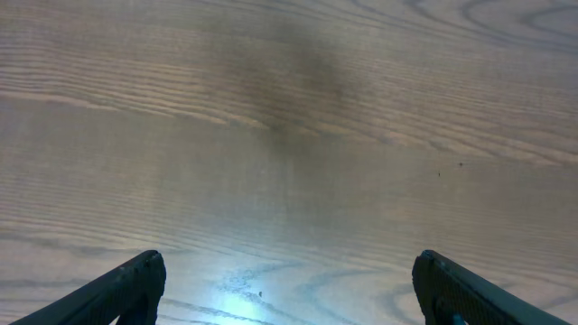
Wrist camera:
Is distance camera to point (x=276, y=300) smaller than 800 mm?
Yes

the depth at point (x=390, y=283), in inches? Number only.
15.8

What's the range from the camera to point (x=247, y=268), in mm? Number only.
395

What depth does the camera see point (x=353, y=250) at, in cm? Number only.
40.7

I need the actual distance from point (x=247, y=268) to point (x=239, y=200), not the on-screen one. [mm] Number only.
92

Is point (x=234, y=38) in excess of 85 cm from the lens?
No

